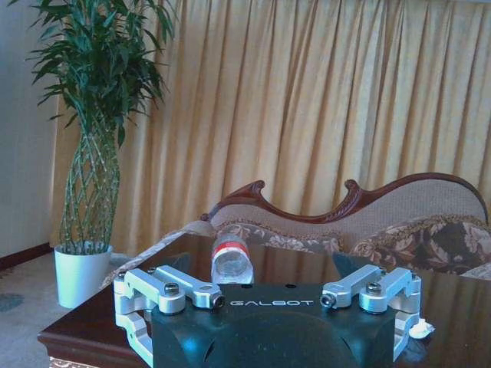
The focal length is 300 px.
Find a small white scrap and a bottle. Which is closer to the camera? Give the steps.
Small white scrap: at (425, 329), depth ~ 38.3 cm
Bottle: at (232, 267), depth ~ 43.7 cm
Compare the depths: 38.3 < 43.7
Closer: small white scrap
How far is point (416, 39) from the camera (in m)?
2.236
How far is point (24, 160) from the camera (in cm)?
225.8
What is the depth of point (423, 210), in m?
1.707
